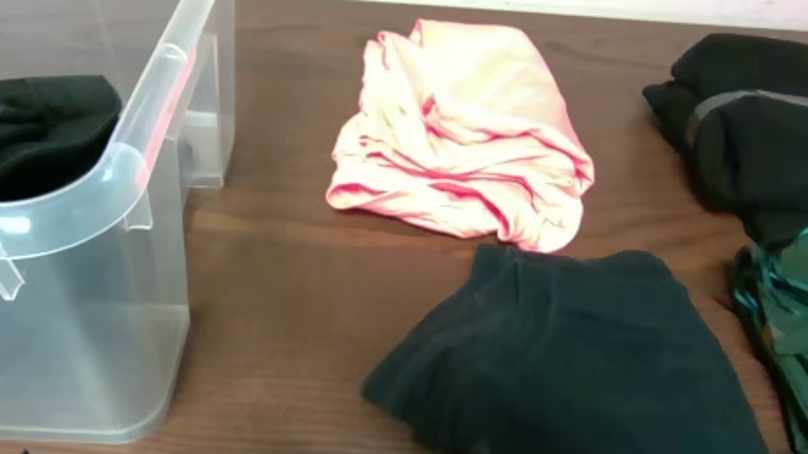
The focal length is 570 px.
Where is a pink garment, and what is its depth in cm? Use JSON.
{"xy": [460, 155], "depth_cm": 32.3}
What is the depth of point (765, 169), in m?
0.312
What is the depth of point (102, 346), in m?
0.178
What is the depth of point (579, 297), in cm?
25.5
